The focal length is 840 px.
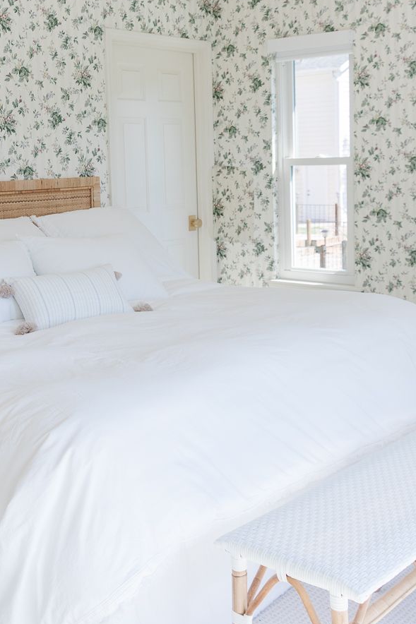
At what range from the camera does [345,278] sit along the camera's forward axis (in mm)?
4746

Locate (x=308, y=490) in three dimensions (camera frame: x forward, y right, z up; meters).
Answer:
(2.11, 0.25, -0.43)

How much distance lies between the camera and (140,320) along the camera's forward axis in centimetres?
302

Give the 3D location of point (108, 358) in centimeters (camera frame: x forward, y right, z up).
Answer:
(250, -29, -13)

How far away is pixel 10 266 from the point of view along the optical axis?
315 centimetres

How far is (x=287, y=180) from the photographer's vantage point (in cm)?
497

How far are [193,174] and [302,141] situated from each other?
0.73 m

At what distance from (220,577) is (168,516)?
36 centimetres

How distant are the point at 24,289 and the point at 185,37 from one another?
252 cm

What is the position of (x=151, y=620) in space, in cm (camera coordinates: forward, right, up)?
(205, -13, -72)

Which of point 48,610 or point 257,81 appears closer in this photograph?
point 48,610

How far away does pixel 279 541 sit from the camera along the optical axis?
181 centimetres

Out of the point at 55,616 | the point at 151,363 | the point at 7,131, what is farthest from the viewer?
the point at 7,131

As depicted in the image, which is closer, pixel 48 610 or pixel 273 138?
pixel 48 610

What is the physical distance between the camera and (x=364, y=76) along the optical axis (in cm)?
440

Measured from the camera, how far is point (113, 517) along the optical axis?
1.88m

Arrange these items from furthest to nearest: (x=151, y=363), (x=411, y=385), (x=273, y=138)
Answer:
(x=273, y=138), (x=411, y=385), (x=151, y=363)

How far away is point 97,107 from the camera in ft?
14.5

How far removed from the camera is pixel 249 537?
1.85 meters

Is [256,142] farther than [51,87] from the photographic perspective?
Yes

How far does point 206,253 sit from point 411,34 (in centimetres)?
183

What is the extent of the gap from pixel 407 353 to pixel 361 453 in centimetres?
48

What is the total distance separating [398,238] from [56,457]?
2.95 metres
